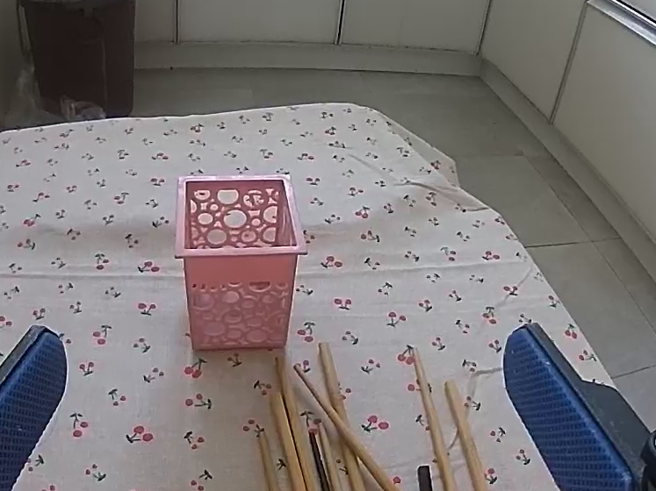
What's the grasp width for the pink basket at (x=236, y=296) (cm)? 7 centimetres, roughly.
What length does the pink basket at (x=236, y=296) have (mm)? Around 120 millimetres, longest side.
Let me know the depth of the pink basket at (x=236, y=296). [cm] About 34 centimetres.
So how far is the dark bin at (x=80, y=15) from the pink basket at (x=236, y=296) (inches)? Estimated: 31 inches.
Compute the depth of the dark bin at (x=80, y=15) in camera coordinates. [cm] It's roughly 92 centimetres from the lens.
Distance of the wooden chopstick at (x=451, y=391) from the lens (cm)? About 34 centimetres.
